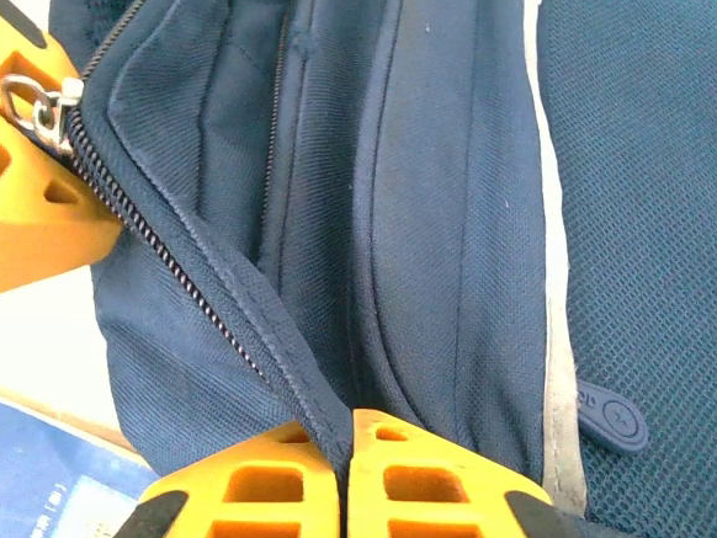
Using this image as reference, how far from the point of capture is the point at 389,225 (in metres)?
0.115

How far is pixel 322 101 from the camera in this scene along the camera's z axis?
0.424ft

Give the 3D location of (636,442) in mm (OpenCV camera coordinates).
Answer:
(69, 43, 122)

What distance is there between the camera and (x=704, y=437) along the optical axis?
0.425 ft

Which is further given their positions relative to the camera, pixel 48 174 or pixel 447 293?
pixel 447 293

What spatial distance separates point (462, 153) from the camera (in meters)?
0.135

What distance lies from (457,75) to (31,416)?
0.228m

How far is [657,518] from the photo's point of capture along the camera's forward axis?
117 mm

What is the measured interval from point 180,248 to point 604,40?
175 millimetres

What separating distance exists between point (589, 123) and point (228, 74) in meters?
0.120

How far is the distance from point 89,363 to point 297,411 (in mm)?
192

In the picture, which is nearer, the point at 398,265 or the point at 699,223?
the point at 398,265

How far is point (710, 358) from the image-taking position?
140 mm

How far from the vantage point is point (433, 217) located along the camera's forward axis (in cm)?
12.3

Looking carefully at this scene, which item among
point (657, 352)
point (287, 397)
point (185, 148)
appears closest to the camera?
point (287, 397)

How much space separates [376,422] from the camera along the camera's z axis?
8.6cm

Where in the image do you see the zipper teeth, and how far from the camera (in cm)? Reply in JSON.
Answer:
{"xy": [163, 246], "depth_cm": 7.8}

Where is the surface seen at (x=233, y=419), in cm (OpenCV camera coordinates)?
(-2.9, 3.4, 11.0)
